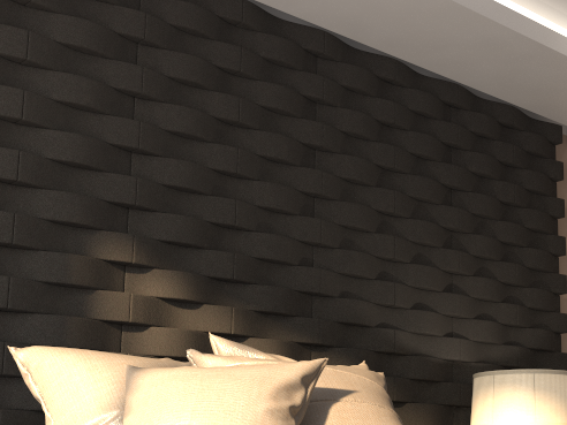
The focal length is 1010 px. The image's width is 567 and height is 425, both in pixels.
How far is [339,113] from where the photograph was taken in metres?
4.24

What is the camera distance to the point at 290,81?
4123 mm

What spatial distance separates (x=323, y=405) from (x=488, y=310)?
7.01ft

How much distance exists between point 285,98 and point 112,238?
95 cm

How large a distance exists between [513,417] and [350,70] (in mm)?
1587

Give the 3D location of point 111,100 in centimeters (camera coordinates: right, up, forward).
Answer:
(-57, 37, 360)

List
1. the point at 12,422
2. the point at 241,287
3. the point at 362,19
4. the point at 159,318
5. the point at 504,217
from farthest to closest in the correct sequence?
1. the point at 504,217
2. the point at 362,19
3. the point at 241,287
4. the point at 159,318
5. the point at 12,422

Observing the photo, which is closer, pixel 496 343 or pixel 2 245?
pixel 2 245

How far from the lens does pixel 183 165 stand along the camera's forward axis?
370cm

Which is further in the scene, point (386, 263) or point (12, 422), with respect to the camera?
point (386, 263)

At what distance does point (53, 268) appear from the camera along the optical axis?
335cm

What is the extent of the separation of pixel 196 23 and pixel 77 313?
1164mm

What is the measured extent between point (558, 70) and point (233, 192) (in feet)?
5.47

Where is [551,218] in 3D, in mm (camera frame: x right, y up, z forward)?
(1350, -23, 5016)

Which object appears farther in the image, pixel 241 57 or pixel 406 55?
pixel 406 55

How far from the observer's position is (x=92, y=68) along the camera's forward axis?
360cm

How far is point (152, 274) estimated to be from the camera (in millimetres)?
3571

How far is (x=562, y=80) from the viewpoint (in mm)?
4615

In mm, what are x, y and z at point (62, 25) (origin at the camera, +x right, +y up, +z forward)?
(-705, 606, 3542)

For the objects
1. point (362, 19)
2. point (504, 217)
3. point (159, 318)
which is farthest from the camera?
point (504, 217)

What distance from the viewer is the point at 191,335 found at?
359cm

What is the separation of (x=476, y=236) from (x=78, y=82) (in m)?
1.96

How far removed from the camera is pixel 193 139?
3792mm
